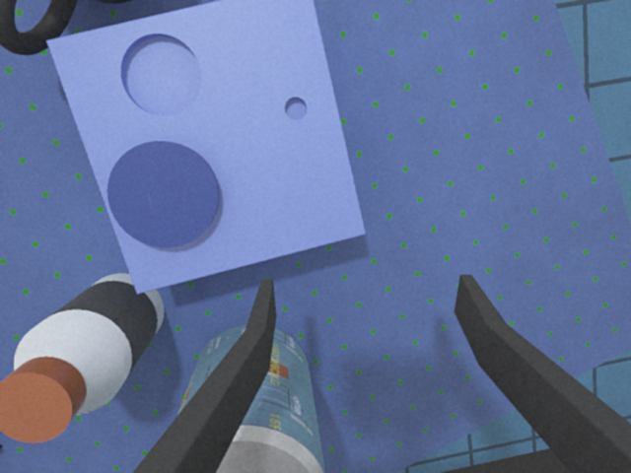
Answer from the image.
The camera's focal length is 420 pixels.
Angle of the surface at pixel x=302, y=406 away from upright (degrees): 0
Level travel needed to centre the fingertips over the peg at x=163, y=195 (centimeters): 9
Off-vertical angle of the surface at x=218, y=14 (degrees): 90
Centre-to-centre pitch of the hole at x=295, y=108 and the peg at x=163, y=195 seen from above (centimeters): 7
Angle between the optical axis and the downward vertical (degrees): 13
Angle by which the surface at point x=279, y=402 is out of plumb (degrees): 0
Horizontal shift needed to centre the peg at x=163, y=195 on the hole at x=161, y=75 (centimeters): 5
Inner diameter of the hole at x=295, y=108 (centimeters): 1
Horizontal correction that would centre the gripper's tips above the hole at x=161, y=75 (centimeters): 12
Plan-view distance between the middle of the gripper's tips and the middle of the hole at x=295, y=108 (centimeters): 8
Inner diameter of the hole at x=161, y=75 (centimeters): 4
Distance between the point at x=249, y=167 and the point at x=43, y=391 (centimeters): 13
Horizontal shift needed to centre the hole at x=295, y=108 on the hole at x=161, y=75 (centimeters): 6
